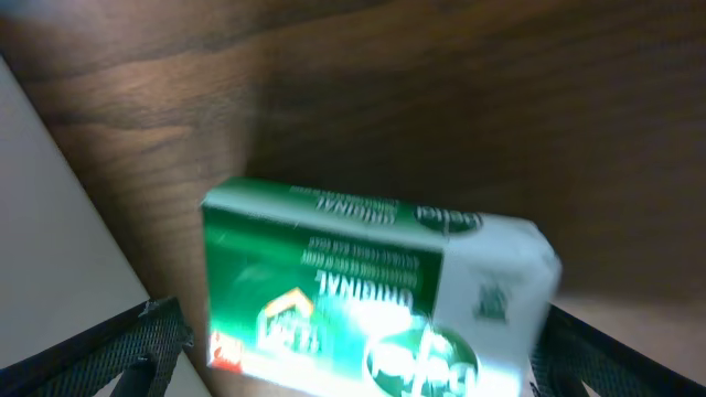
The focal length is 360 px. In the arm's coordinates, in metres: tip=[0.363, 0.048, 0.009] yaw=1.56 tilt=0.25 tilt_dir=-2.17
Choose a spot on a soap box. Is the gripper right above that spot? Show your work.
Soap box: pixel (381, 293)
Where the gripper would land: (348, 328)
Gap right in the picture ≈ 0.010 m
Gap up in the picture ≈ 0.019 m
Picture right, in the arm's axes = (cos(yaw), sin(yaw)) = (cos(1.56), sin(1.56)) = (0.011, 1.000)
Picture up, in the arm's axes = (-sin(yaw), cos(yaw)) = (-1.000, 0.011)
Move = gap right × picture right + gap up × picture up = 0.010 × (0.011, 1.000) + 0.019 × (-1.000, 0.011) = (-0.019, 0.010) m
Goal = tip + move = (0.363, 0.048) + (-0.019, 0.010) = (0.344, 0.058) m
Distance to move = √((-0.019)² + 0.010²) = 0.021 m
Lined up (within 0.02 m)? 0.021 ≥ 0.02, so no
